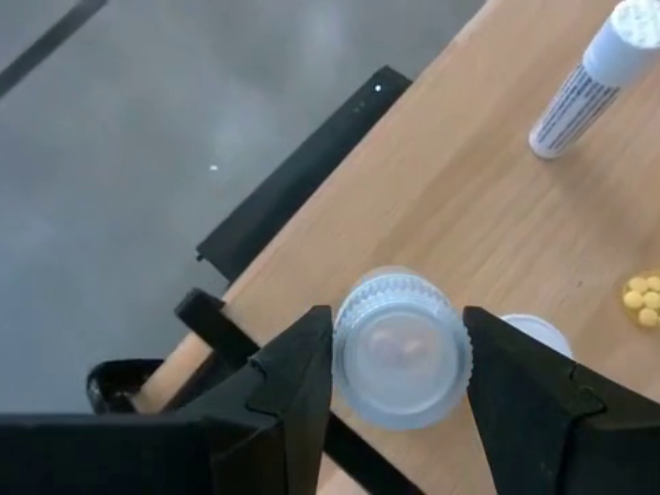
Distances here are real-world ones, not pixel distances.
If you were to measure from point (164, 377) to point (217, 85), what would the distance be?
1.216m

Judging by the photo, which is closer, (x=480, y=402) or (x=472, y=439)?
(x=480, y=402)

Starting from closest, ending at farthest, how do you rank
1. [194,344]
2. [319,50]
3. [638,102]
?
1. [638,102]
2. [194,344]
3. [319,50]

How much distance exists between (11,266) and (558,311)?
148.6 cm

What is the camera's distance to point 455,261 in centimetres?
17.8

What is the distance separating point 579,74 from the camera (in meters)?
0.142

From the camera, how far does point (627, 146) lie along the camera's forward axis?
0.182 meters

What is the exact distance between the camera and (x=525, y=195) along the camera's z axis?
18.2 centimetres

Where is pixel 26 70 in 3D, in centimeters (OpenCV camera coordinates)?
(-93.9, -54.9, 145.3)

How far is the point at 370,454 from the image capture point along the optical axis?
5.45 inches

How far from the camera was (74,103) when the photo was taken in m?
1.406

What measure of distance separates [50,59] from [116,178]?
18.98 inches

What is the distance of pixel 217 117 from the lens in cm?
134.2

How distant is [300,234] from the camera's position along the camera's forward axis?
0.624 feet

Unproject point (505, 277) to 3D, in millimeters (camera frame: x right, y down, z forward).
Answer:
(71, 12, 175)

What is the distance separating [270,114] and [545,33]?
1193mm

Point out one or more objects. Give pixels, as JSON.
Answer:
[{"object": "clear-capped vial", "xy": [400, 348]}]

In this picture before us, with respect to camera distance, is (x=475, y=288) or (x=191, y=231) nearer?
(x=475, y=288)
